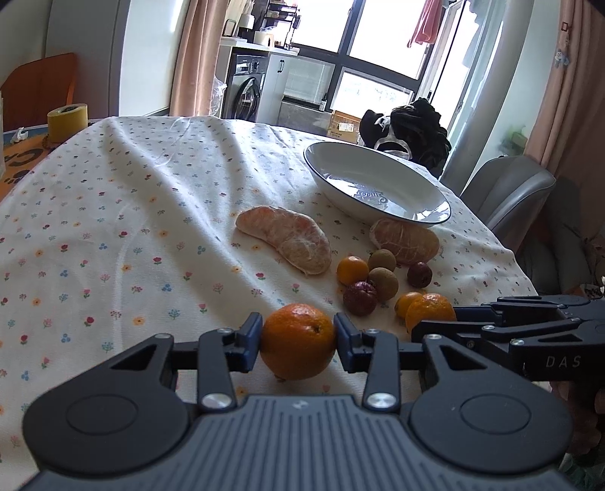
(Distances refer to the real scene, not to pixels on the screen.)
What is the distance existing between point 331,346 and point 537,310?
16.2 cm

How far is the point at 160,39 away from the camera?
73.6 cm

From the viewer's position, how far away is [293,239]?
240 millimetres

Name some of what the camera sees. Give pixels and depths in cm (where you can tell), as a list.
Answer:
- yellow tape roll (67, 122)
- white plate (359, 170): 41.0 cm
- grey chair (507, 196)
- mandarin (298, 342): 12.2 cm

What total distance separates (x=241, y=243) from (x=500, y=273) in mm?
343

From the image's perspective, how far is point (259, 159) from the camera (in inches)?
15.03

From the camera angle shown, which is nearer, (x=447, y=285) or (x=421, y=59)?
(x=447, y=285)

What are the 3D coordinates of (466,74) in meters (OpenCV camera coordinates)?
(0.987, -1.052, 1.193)

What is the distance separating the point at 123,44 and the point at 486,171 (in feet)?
5.167

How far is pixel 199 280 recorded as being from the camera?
196 millimetres

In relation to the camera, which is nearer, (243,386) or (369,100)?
(243,386)

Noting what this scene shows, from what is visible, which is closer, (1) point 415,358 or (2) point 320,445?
(2) point 320,445

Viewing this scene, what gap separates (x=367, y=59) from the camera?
223.2cm

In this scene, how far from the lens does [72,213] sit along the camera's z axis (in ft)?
0.676

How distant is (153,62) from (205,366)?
3.812 feet

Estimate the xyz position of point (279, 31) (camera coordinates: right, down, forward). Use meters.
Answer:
(-0.194, -2.141, 2.098)

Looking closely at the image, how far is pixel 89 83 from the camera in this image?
648 millimetres

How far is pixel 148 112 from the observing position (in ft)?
2.969
